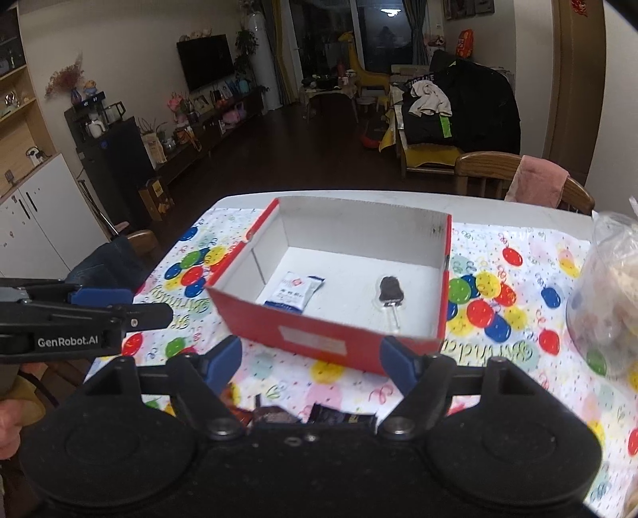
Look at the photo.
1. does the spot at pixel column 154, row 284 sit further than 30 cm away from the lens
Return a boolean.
true
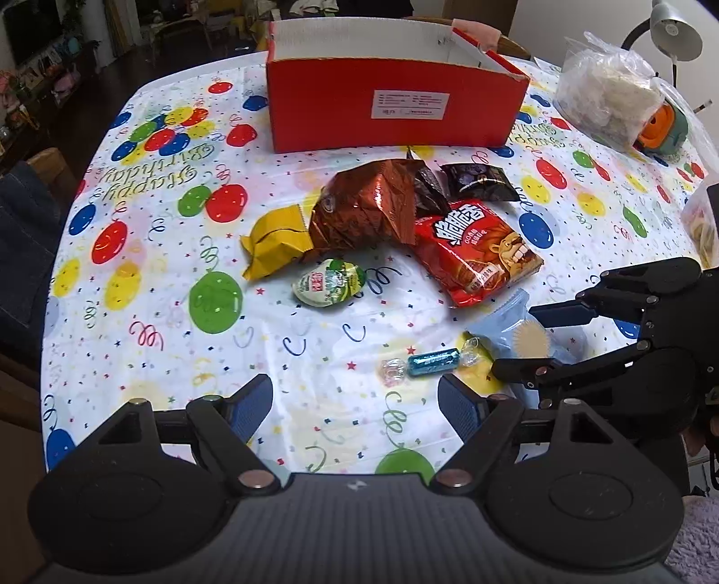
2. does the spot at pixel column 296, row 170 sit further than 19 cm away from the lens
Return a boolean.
true
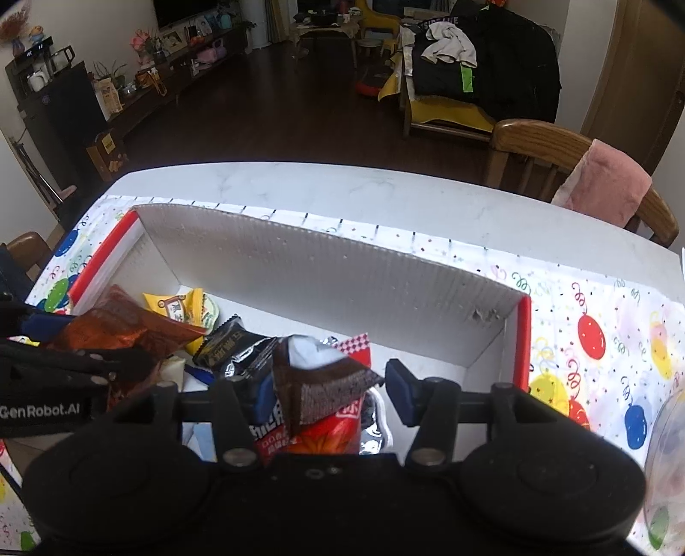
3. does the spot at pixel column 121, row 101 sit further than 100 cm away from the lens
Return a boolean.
true
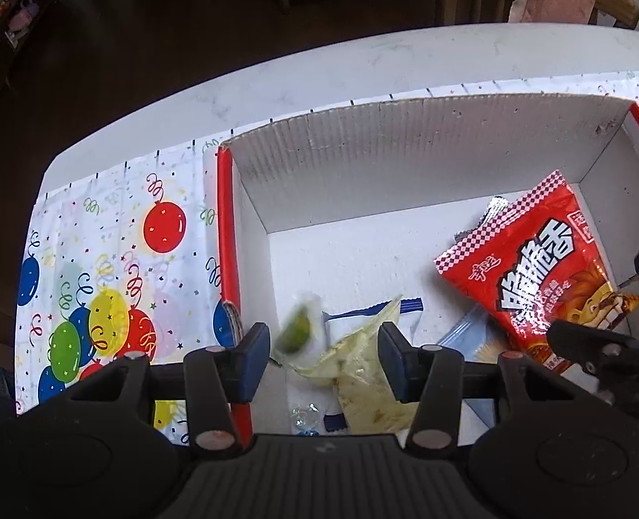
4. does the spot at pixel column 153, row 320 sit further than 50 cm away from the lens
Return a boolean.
false
